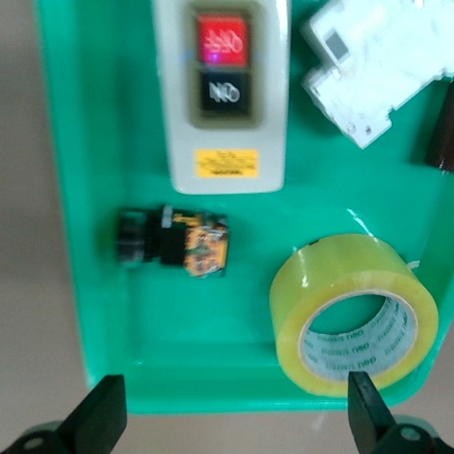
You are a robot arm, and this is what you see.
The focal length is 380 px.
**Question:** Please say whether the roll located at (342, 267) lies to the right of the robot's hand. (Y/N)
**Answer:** Y

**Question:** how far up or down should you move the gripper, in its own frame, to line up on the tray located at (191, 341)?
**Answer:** The up/down move of the end effector in its own frame that lines it up with the tray located at (191, 341) is 3.2 cm down.

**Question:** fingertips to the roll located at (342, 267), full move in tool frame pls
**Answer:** Shift 6.1 cm to the right, 3.7 cm up and 7.7 cm forward.

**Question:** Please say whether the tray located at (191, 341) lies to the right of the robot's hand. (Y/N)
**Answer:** N

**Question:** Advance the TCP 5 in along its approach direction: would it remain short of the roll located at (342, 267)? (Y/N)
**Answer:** N

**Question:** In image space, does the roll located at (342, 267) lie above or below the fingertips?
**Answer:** The roll located at (342, 267) appears above the fingertips in the picture.

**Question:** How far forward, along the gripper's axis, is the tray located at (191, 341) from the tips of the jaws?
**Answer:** Something like 13.3 cm.

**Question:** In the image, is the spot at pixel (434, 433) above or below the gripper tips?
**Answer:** The spot at pixel (434, 433) appears below the gripper tips in the image.

